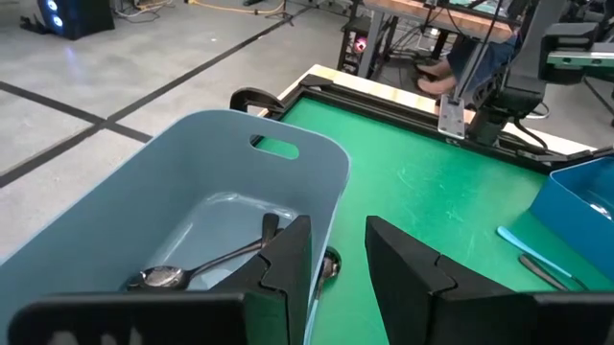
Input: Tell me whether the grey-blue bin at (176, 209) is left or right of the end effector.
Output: left
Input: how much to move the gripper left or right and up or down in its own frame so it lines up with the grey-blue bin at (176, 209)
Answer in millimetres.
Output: 159 mm left, then 96 mm down
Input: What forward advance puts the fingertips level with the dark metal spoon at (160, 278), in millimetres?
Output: 140 mm
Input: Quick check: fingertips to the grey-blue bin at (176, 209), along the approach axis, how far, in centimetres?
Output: 21.0 cm
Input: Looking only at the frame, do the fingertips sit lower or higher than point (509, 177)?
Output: lower
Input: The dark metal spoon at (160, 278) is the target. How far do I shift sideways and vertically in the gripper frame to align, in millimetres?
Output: 150 mm left, then 133 mm down
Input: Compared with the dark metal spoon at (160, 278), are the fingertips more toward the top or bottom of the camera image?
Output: top
